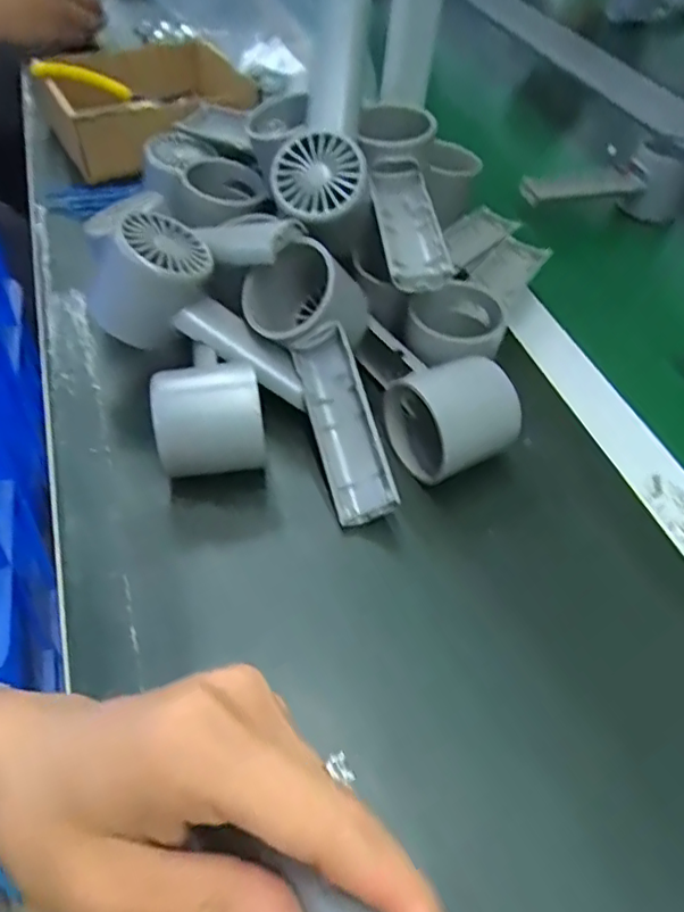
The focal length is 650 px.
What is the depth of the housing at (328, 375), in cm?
35.4
